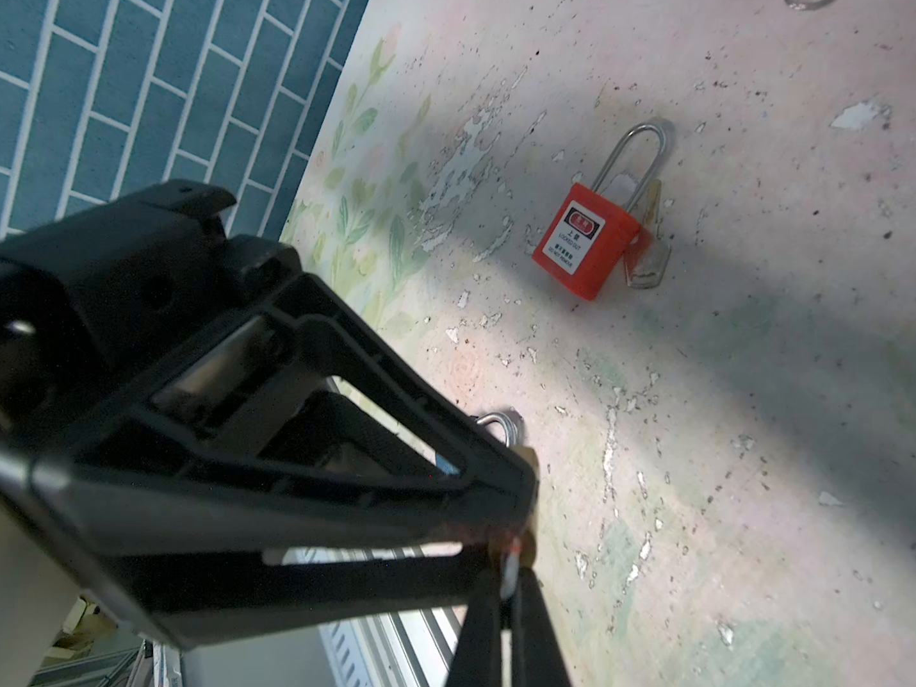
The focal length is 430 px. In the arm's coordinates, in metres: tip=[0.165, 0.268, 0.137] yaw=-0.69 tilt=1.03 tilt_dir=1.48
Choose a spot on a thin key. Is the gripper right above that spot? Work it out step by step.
Thin key: pixel (510, 567)
Where the gripper would land: (701, 546)
Offset right in the image ≈ 0.007 m (measured in the arm's xy plane; from this camera angle, the point appears left of the landing spot)
Offset up in the image ≈ 0.006 m (measured in the arm's xy plane; from this camera angle, the point appears below the landing spot)
Image right, in the arm's axes = (cos(yaw), sin(yaw)) = (cos(-0.69), sin(-0.69)) = (0.771, -0.637)
Image up, in the arm's axes = (-sin(yaw), cos(yaw)) = (0.637, 0.771)
Move = offset right * image right + offset up * image up = 0.007 * (0.771, -0.637) + 0.006 * (0.637, 0.771) = (0.009, 0.000) m
New position = tip + move = (0.165, 0.268) + (0.009, 0.000) = (0.174, 0.268) m
Length of the move = sqrt(0.009^2 + 0.000^2) = 0.009 m
Lined up (within 0.02 m)? 0.009 < 0.02, so yes
